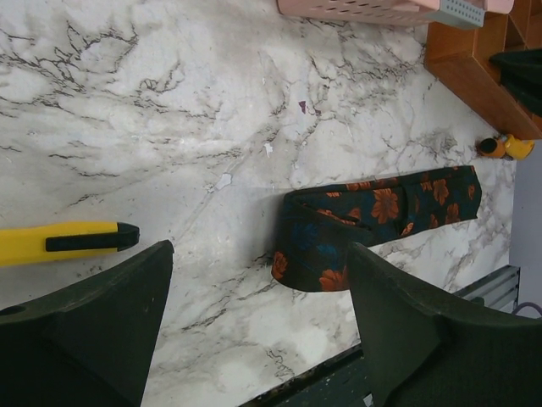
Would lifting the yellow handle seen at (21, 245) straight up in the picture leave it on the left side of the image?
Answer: yes
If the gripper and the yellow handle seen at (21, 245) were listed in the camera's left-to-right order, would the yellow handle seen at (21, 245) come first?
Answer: yes
